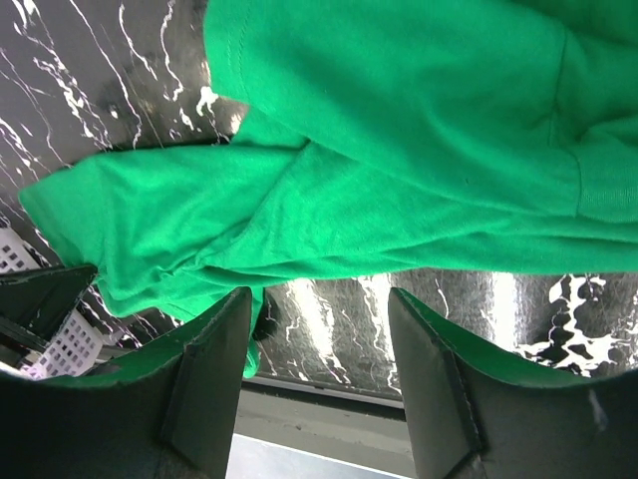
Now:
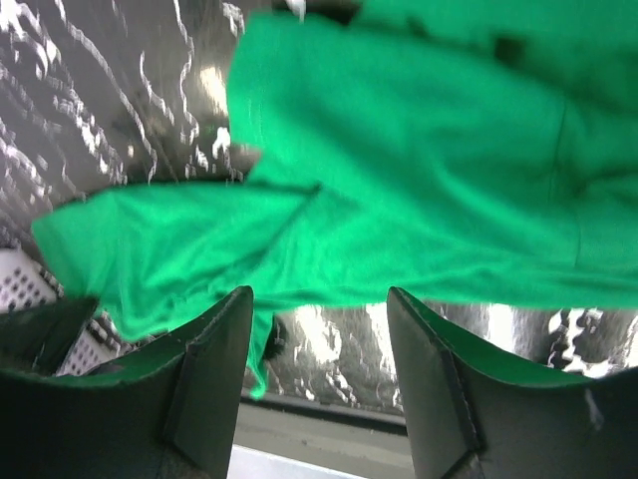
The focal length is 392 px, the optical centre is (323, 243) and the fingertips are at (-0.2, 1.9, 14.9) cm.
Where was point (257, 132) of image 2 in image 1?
[239, 83]
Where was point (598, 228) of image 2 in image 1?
[601, 176]
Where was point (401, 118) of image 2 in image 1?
[388, 56]
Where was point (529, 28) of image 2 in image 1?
out of view
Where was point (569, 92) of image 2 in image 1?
[569, 23]
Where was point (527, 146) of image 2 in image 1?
[525, 85]
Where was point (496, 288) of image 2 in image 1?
[493, 252]
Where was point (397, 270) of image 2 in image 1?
[388, 233]
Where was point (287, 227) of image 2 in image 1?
[273, 188]
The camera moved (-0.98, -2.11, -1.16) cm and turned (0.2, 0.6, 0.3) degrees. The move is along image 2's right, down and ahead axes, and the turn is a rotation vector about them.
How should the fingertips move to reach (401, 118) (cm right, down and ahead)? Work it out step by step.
Same point in image 1: (388, 56)
Lens distortion: small
Without the rotation = (388, 56) rotated by (-0.2, -0.6, -0.3) degrees = (383, 58)
Shift in y = 58 - 118 = -60 px
Pixels from centre = 58 - 243 = -185 px
Depth = (focal length × move down - pixels from centre × move ahead) / shift = (392 × (-2.11) - (-185) × (-1.16)) / (-60) = (-827.12 - 214.6) / (-60) = -1041.72 / (-60) = 17.4 cm
Right of the camera = (x - centre x) × depth / focal length = (401 - 323) × 17.4 / 392 = 3.5 cm
Down from the camera = (y - centre y) × depth / focal length = (118 - 243) × 17.4 / 392 = -5.5 cm
Offset = (right, down, depth) - fingertips = (3.5, -5.5, 17.4) - (-0.2, 1.9, 14.9) = (3.7, -7.4, 2.5) cm
If I closed now, would that point be between the fingertips? no
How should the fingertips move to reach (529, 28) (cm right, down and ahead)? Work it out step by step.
Same point in image 1: out of view, so can't triangulate
Depth ≈ 14.4 cm
Right of the camera ≈ 7.7 cm
Down from the camera ≈ -8.0 cm
Offset = (right, down, depth) - fingertips = (7.7, -8.0, 14.4) - (-0.2, 1.9, 14.9) = (7.9, -9.9, -0.5) cm
If I closed now, would that point be between the fingertips? no
